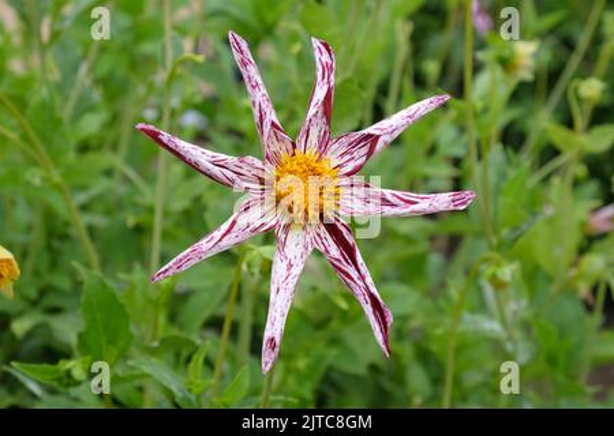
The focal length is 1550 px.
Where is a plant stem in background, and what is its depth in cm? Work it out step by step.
Pixel: (455, 337)
Edges: (444, 408), (482, 258)
Size in pixels = √((482 − 444)² + (408 − 258)²) = 155 px
Physical size ≈ 5.9 cm
Distance = focal length × physical size / size in pixels = 1550 × 5.9 / 155 = 59.0 cm
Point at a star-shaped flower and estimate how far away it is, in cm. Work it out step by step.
Pixel: (306, 192)
Edges: (235, 34), (385, 353)
Size in pixels = √((385 − 235)² + (353 − 34)²) = 353 px
Physical size ≈ 11.1 cm
Distance = focal length × physical size / size in pixels = 1550 × 11.1 / 353 = 48.7 cm
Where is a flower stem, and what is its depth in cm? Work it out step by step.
Pixel: (227, 327)
Edges: (212, 395), (242, 255)
Size in pixels = √((242 − 212)² + (395 − 255)²) = 143 px
Physical size ≈ 5.1 cm
Distance = focal length × physical size / size in pixels = 1550 × 5.1 / 143 = 55.3 cm
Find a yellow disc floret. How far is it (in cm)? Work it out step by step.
Pixel: (306, 187)
Edges: (296, 151), (314, 221)
Size in pixels = √((314 − 296)² + (221 − 151)²) = 72 px
Physical size ≈ 2.3 cm
Distance = focal length × physical size / size in pixels = 1550 × 2.3 / 72 = 49.5 cm
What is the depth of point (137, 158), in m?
0.760
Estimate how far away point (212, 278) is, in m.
0.612
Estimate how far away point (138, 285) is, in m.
0.563
